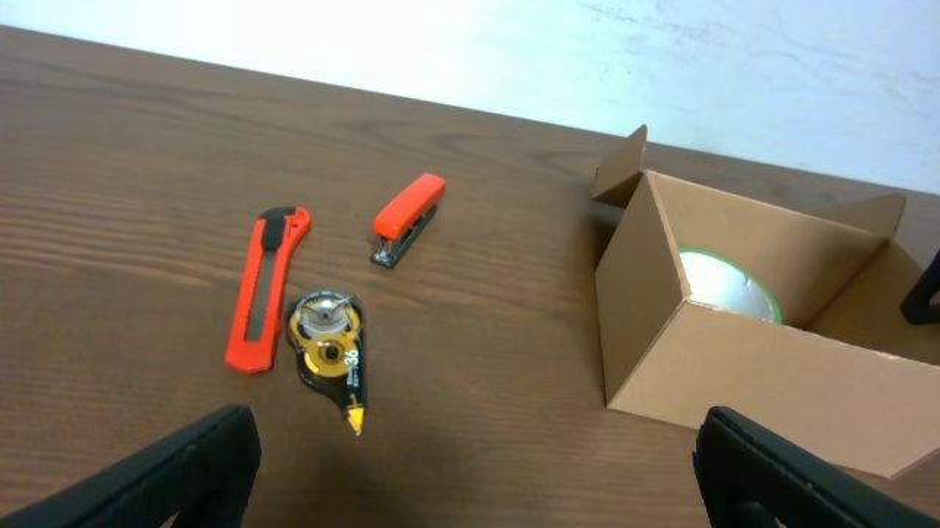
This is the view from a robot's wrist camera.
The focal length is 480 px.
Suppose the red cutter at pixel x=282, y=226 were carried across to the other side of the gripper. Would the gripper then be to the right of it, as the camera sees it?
no
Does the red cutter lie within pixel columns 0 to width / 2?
yes
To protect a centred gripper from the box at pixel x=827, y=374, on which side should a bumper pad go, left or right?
right
